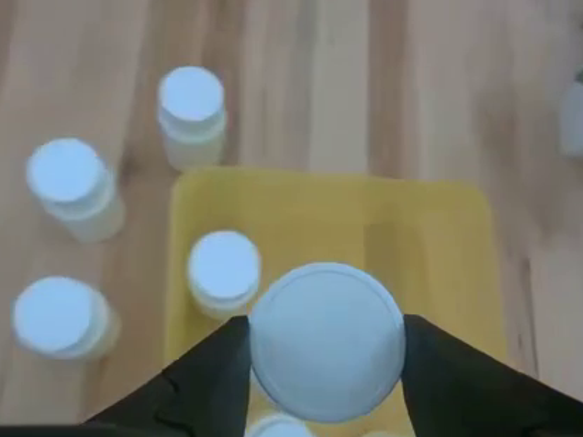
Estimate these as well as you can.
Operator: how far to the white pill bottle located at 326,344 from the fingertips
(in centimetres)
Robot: 0.7 centimetres
